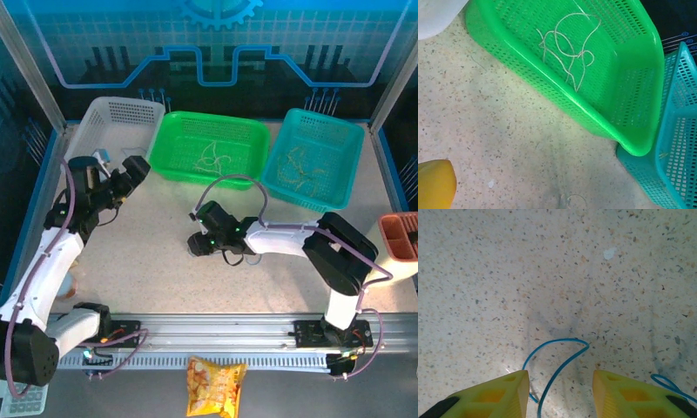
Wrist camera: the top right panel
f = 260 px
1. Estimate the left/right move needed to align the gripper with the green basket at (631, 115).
8.6 cm to the right to line up with the green basket at (631, 115).
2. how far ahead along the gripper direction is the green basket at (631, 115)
Approx. 33.4 cm.
